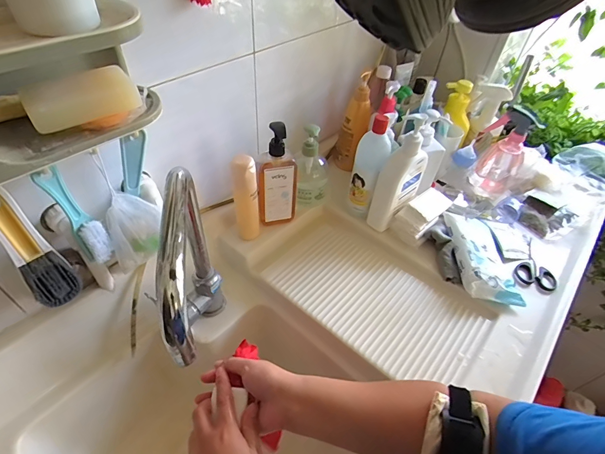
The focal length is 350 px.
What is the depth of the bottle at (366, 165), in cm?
66.1
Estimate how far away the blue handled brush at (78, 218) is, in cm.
42.4
